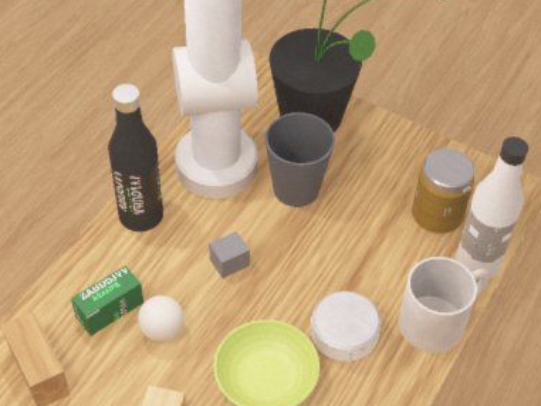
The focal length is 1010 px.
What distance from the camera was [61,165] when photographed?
7.677 feet

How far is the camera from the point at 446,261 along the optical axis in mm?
1231

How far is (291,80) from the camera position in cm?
137.1

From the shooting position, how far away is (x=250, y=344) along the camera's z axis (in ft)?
4.065

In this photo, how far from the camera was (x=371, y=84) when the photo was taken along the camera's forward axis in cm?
252.7

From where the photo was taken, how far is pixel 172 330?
3.998 ft

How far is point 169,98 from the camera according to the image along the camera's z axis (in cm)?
247.8

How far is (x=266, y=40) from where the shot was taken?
261.5 centimetres

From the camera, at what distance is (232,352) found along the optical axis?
1.227m
